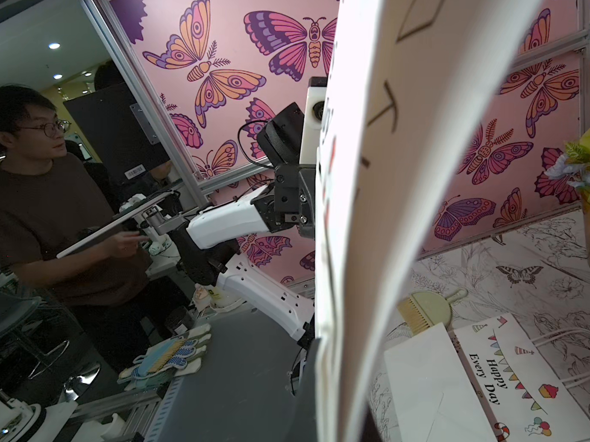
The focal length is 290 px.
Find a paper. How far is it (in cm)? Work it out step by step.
Pixel: (443, 419)
Opposite edges: (398, 417), (471, 385)
Span in pixels = √((471 − 398)² + (417 − 385)²) = 80 px
Physical span ≈ 13.7 cm
Depth = focal length × physical span ÷ span in pixels = 290 × 13.7 ÷ 80 = 49.7 cm
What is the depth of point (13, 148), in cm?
98.7
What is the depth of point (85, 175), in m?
1.160
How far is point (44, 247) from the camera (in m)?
0.998
